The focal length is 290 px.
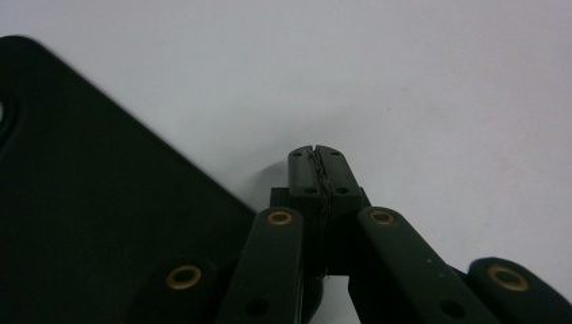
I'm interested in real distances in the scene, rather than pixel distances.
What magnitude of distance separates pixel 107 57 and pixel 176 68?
31 millimetres

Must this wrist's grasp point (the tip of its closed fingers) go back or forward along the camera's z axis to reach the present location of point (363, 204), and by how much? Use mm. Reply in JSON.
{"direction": "back", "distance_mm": 34}

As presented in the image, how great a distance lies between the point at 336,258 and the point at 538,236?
8.8 centimetres

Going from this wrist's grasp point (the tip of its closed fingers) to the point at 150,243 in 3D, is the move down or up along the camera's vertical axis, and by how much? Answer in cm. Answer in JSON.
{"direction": "down", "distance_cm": 1.9}

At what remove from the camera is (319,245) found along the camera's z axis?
0.250 feet

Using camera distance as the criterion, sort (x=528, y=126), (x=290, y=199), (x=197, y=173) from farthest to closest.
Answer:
(x=528, y=126)
(x=197, y=173)
(x=290, y=199)

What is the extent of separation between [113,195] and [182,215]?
2.4cm

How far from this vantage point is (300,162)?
3.52 inches

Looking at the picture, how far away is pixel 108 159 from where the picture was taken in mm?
100

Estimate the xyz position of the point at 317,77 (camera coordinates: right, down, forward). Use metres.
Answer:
(0.015, -0.039, 0.135)

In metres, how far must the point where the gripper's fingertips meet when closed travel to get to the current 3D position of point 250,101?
0.043

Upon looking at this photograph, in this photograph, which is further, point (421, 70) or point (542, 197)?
point (421, 70)

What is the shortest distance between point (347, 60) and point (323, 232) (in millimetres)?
97

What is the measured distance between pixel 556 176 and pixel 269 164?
0.121m

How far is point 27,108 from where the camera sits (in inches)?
4.21

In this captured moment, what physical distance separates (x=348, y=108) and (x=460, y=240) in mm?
67

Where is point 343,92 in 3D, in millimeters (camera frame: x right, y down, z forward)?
(27, -31, 133)

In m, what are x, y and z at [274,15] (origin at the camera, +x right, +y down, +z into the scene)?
(-0.005, -0.077, 0.153)

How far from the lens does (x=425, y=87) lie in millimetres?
139

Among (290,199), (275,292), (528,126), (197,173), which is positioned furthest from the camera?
(528,126)

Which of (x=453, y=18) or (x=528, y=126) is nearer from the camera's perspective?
(x=528, y=126)

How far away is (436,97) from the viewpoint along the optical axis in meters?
0.136

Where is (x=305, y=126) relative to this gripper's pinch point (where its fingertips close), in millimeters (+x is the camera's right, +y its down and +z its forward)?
(-2, -22, 10)

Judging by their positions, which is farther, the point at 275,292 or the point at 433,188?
the point at 433,188

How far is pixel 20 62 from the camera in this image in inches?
4.58

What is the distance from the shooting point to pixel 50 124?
0.344 feet

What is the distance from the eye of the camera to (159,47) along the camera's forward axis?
13.5 cm
